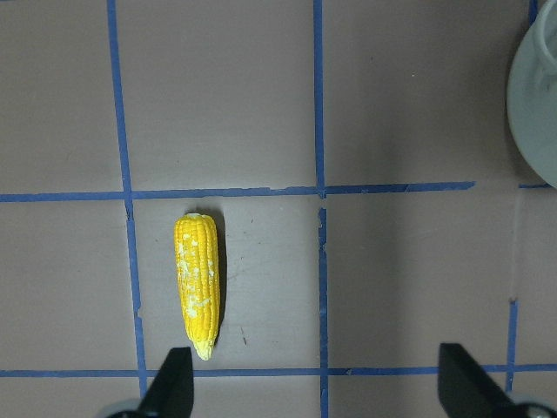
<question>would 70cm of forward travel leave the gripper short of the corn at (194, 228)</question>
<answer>No</answer>
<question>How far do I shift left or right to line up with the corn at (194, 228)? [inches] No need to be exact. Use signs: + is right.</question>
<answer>-4</answer>
